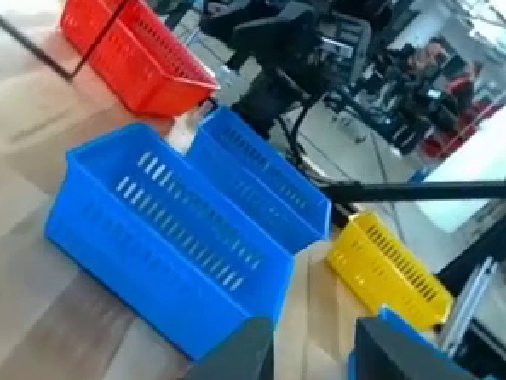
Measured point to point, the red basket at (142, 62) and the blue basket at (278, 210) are 0.201 m apart.
